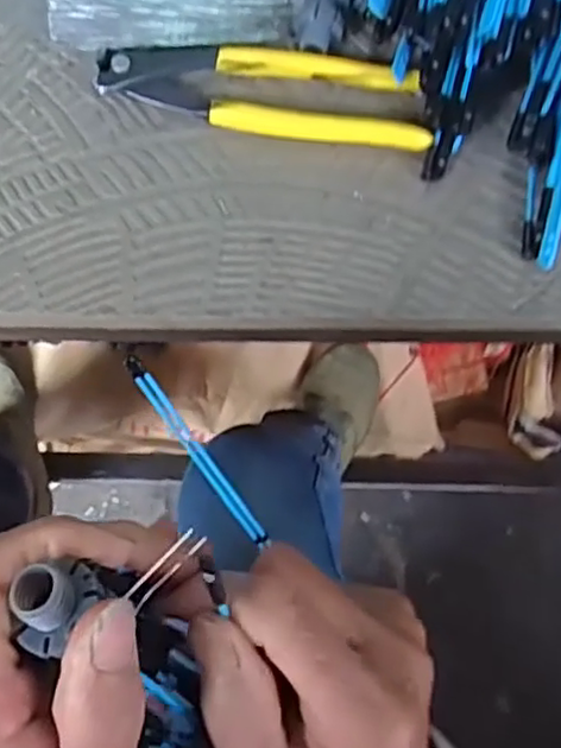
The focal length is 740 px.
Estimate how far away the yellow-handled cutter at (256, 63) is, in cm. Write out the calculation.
Edge pixels: (101, 92), (429, 128)
True size parallel to the image plane ≈ 16.5 cm
Size in pixels = √((429 - 101)² + (128 - 92)²) = 330 px
Depth = focal length × true size / size in pixels = 740 × 16.5 / 330 = 37.0 cm
